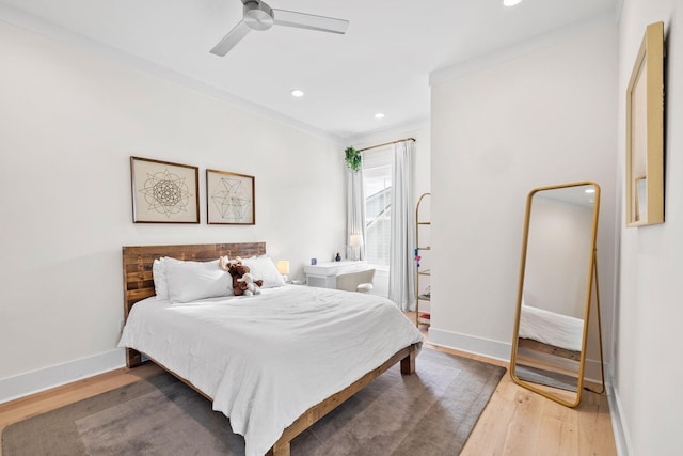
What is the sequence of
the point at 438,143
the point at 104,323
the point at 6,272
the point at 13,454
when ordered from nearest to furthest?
the point at 13,454
the point at 6,272
the point at 104,323
the point at 438,143

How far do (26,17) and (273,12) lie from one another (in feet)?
6.63

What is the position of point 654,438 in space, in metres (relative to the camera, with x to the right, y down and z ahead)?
(1.10, 0.74, 1.12)

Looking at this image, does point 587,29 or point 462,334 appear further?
point 462,334

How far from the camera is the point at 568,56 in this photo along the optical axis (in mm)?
2711

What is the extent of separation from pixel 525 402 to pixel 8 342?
3.83 m

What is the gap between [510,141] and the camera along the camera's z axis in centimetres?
299

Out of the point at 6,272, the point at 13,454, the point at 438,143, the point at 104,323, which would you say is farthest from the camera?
the point at 438,143

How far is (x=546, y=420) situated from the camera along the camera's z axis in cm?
209

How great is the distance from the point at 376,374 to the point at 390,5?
273cm

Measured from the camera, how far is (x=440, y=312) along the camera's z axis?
346cm

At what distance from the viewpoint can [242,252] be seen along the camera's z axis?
3.91 m

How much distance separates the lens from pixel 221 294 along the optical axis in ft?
10.2

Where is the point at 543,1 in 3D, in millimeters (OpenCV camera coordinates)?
(1515, -1695, 2381)

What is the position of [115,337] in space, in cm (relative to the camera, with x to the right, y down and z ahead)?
(-205, 100, 289)

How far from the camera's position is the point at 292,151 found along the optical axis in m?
4.66

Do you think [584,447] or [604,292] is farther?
[604,292]

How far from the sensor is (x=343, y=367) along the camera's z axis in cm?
196

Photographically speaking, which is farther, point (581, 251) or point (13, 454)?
point (581, 251)

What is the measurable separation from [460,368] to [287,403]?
1875 mm

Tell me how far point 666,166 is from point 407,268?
12.6ft

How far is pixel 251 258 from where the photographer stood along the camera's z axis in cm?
372

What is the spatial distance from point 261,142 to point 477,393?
3.65 m
